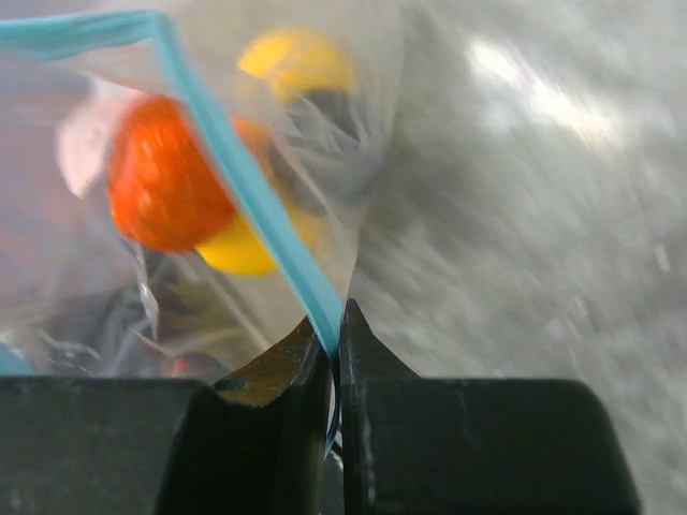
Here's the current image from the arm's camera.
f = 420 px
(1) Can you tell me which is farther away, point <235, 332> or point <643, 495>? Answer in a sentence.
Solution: Point <235, 332> is further away.
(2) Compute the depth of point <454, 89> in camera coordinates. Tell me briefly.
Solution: Close to 10.7in.
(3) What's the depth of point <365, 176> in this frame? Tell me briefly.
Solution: Maybe 11.8in.
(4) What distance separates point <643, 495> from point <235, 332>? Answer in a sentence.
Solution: My estimate is 12.9in.
